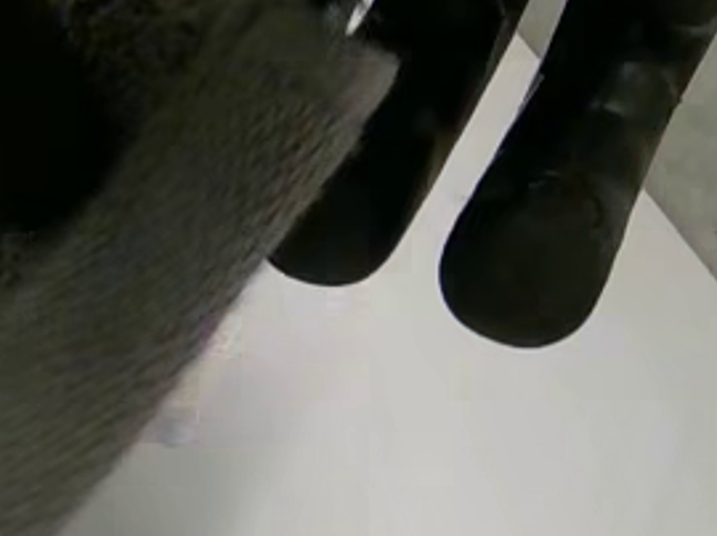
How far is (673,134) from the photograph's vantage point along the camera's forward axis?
64.8 cm

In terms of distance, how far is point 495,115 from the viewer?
0.58 meters

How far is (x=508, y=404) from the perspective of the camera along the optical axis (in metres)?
0.36

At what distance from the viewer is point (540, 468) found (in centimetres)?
35.4

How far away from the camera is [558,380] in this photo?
0.40 metres
